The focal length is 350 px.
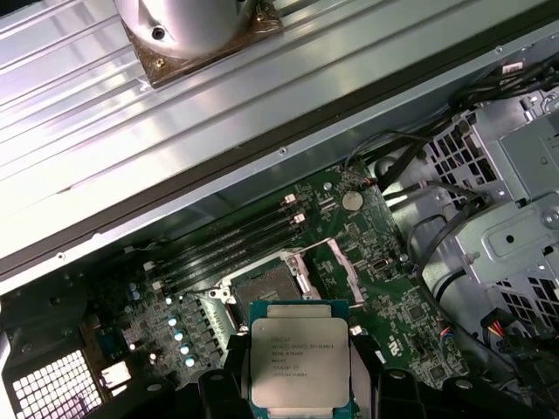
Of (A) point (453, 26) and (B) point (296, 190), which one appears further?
(A) point (453, 26)

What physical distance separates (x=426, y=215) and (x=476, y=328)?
0.398 ft

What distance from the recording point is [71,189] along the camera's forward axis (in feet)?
1.231

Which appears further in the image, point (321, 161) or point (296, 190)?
point (296, 190)

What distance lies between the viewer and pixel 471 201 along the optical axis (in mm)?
274

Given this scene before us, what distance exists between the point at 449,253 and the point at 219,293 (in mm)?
231

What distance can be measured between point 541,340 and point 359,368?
0.659 ft

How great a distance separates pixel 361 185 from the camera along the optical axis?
34.1 cm

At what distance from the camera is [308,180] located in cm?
34.3

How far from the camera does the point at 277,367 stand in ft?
0.476

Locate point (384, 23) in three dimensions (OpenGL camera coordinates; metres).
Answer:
(0.116, 0.210, -0.376)

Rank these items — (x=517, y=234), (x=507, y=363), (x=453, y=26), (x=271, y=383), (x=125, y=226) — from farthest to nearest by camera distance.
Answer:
(x=453, y=26) → (x=507, y=363) → (x=517, y=234) → (x=125, y=226) → (x=271, y=383)

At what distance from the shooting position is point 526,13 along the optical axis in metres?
0.200

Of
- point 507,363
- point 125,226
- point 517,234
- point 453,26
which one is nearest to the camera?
point 125,226

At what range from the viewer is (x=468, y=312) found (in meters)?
0.339

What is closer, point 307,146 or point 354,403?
point 354,403

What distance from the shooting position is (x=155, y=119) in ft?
1.245

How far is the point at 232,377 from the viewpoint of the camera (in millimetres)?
106

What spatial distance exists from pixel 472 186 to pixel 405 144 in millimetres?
85

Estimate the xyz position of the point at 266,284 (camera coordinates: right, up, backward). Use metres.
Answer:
(-0.012, -0.067, -0.332)

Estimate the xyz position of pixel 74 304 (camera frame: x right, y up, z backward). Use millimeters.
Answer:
(-165, -73, -276)

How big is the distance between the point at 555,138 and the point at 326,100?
204mm

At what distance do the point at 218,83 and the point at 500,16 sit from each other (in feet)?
1.027
